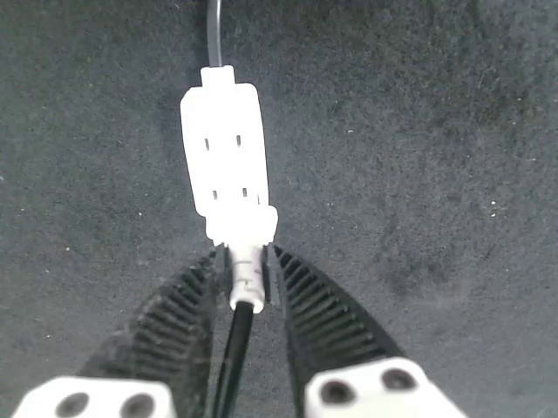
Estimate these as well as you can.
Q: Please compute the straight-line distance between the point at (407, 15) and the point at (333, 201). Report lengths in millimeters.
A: My estimate is 81 mm.
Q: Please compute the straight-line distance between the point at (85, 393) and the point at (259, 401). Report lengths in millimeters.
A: My estimate is 206 mm.
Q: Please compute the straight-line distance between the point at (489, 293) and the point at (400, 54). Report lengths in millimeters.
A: My estimate is 144 mm.
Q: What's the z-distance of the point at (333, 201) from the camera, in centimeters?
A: I'd estimate 18.3 cm.
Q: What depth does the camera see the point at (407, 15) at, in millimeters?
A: Around 146 mm.
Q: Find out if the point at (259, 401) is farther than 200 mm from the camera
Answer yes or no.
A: yes
